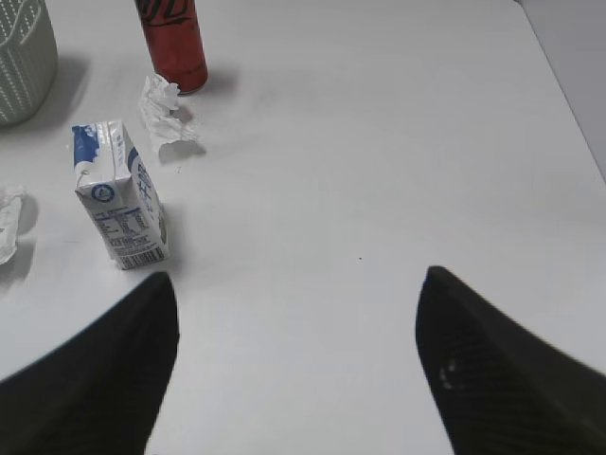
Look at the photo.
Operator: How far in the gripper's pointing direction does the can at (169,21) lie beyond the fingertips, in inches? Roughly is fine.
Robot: About 15 in, forward only.
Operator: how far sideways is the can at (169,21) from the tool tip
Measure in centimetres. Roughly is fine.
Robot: Estimate: 12 cm to the left.
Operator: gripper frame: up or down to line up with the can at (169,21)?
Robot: Shift up.
